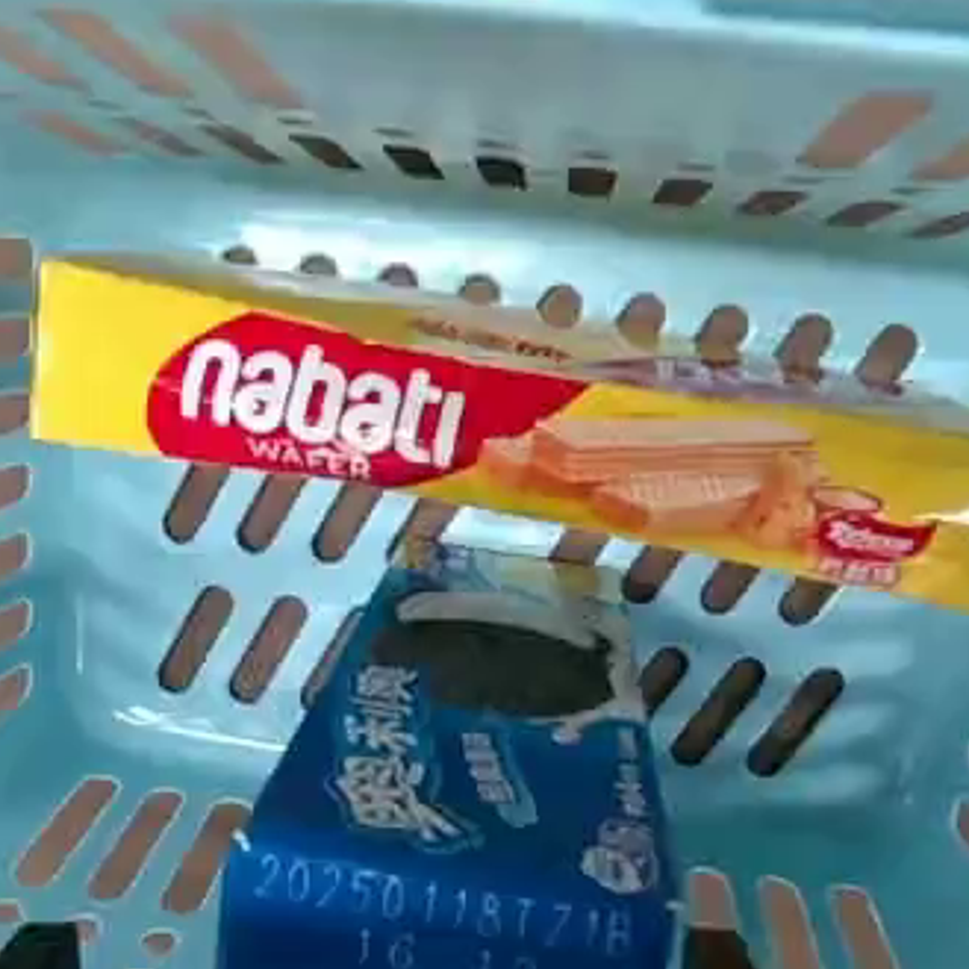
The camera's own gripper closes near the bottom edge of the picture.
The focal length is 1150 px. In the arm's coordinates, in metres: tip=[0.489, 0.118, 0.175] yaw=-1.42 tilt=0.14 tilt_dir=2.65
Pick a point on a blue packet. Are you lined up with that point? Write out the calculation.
Blue packet: pixel (455, 896)
Spot straight below the gripper: (386, 955)
Error right in the picture ~ 0.009 m
Error up in the picture ~ 0.009 m
Picture right, in the arm's axes = (cos(yaw), sin(yaw)) = (cos(-1.42), sin(-1.42)) = (0.150, -0.989)
Picture up, in the arm's axes = (-sin(yaw), cos(yaw)) = (0.989, 0.150)
Move = error right * picture right + error up * picture up = 0.009 * (0.150, -0.989) + 0.009 * (0.989, 0.150) = (0.010, -0.008) m
New position = tip + move = (0.489, 0.118) + (0.010, -0.008) = (0.499, 0.110) m
Length of the move = sqrt(0.010**2 + (-0.008)**2) = 0.013 m
Lined up (within 0.02 m)? 0.013 < 0.02, so yes
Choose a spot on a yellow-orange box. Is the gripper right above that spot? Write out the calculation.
Yellow-orange box: pixel (534, 434)
Spot straight below the gripper: (386, 955)
Error right in the picture ~ 0.017 m
Error up in the picture ~ 0.062 m
Picture right, in the arm's axes = (cos(yaw), sin(yaw)) = (cos(-1.42), sin(-1.42)) = (0.150, -0.989)
Picture up, in the arm's axes = (-sin(yaw), cos(yaw)) = (0.989, 0.150)
Move = error right * picture right + error up * picture up = 0.017 * (0.150, -0.989) + 0.062 * (0.989, 0.150) = (0.064, -0.008) m
New position = tip + move = (0.489, 0.118) + (0.064, -0.008) = (0.553, 0.110) m
Length of the move = sqrt(0.064**2 + (-0.008)**2) = 0.064 m
Lined up (within 0.02 m)? 0.064 >= 0.02, so no
